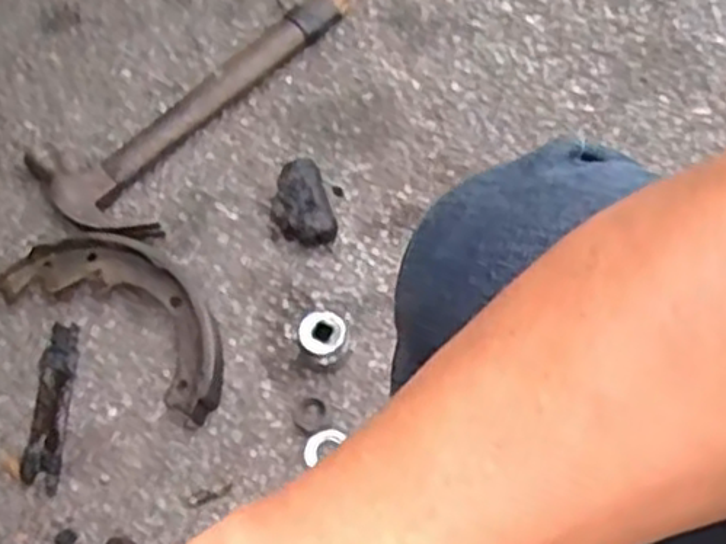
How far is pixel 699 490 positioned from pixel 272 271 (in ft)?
1.922

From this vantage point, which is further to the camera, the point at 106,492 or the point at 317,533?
the point at 106,492

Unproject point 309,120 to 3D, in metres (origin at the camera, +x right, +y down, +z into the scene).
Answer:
(-0.048, -0.135, 0.842)

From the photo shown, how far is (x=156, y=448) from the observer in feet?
2.422

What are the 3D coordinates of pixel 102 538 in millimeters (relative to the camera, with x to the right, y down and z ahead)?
(-195, 200, 711)

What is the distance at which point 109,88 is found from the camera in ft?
2.826

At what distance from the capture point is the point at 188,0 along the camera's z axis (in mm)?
897

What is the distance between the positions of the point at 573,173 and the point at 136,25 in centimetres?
66.6

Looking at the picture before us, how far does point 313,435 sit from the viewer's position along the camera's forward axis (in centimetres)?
73.0

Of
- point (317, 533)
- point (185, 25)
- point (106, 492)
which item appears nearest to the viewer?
point (317, 533)

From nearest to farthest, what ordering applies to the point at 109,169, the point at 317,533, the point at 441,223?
the point at 317,533
the point at 441,223
the point at 109,169

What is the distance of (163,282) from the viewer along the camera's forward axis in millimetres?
757

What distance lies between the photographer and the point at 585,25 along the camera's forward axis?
0.872 metres

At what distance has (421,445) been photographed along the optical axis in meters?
0.230

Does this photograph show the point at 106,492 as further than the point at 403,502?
Yes

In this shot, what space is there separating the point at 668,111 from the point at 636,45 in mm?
74

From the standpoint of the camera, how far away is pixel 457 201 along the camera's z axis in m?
0.323

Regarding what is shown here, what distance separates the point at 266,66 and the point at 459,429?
0.661 meters

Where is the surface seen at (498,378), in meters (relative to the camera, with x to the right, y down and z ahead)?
(0.033, 0.026, 0.233)

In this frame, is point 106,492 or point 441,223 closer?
point 441,223

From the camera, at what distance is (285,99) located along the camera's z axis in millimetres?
850

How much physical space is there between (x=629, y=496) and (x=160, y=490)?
558 millimetres

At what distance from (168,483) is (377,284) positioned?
228 millimetres
